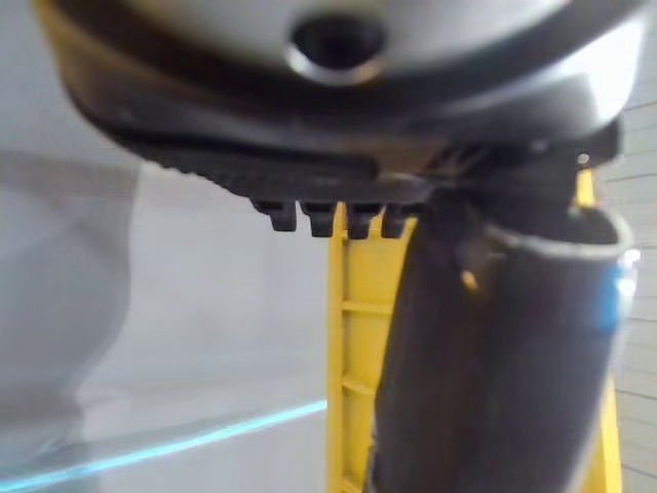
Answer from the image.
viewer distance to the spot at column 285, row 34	0.042 meters.
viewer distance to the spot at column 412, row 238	0.065 meters.
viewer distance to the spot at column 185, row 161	0.056 meters.
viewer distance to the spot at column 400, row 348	0.063 meters.
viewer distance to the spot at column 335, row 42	0.043 meters.
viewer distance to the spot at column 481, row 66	0.043 meters.
